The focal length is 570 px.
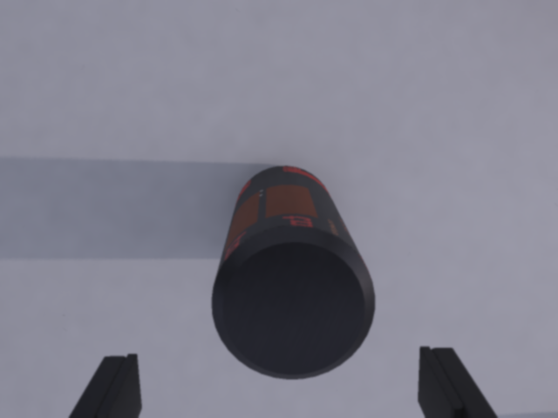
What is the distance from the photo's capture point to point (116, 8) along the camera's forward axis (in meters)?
0.285

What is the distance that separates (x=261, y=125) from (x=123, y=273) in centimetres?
11.3

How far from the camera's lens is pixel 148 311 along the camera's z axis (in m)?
0.321

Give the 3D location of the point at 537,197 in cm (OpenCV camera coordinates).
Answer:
(14.1, -0.6, 31.0)

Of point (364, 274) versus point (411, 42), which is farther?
point (411, 42)

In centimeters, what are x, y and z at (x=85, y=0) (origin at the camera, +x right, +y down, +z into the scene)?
(-9.7, -10.4, 28.4)

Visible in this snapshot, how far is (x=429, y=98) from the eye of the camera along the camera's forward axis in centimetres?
29.7

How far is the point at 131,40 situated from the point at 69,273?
0.132 metres

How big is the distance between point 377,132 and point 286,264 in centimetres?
14.7

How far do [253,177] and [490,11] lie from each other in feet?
0.482

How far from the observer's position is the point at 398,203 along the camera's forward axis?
0.309 m

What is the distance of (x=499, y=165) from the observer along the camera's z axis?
305 mm

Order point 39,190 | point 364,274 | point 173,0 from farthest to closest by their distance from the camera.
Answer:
point 39,190, point 173,0, point 364,274

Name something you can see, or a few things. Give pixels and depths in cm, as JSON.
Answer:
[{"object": "can", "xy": [290, 279], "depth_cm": 17.7}]

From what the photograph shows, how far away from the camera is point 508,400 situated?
1.107ft

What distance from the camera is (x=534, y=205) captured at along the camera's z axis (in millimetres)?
311

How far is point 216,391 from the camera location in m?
0.333

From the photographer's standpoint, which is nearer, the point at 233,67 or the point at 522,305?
the point at 233,67
